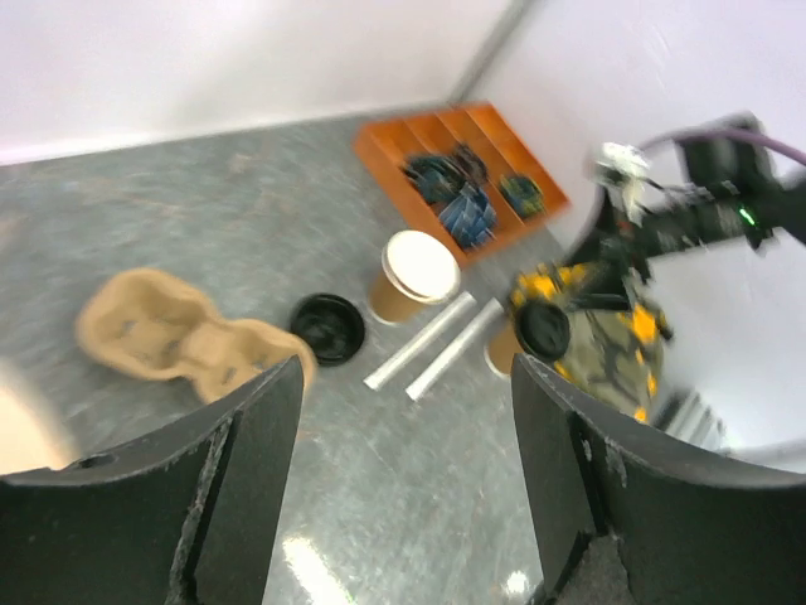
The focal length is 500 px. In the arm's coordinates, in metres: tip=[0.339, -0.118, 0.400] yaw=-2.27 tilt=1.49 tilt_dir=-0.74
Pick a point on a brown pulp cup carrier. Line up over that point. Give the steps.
Brown pulp cup carrier: pixel (149, 327)
Spot straight below the gripper: (220, 545)
Offset right in the picture ≈ -0.112 m
Offset up in the picture ≈ 0.194 m
Picture right, in the arm's axes = (cos(yaw), sin(yaw)) = (cos(-2.27), sin(-2.27)) = (-0.644, -0.765)
Picture up, in the arm's axes = (-sin(yaw), cos(yaw)) = (0.765, -0.644)
Move = offset right · picture right + offset up · picture up = -0.112 · (-0.644, -0.765) + 0.194 · (0.765, -0.644) = (0.221, -0.039) m
New position = tip + move = (0.339, -0.118) + (0.221, -0.039) = (0.560, -0.157) m
Length of the move = √(0.221² + (-0.039)²) = 0.224 m
Lined up before moving (within 0.02 m)? 0.224 ≥ 0.02, so no
